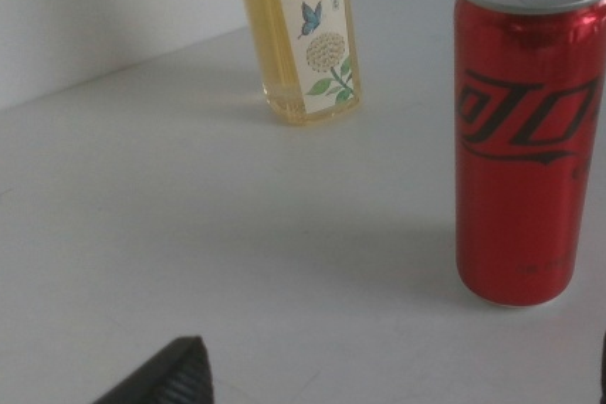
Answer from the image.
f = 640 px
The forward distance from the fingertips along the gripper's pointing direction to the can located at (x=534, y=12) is 11.0 cm.
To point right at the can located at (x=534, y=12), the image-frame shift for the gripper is up.
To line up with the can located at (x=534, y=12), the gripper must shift right.
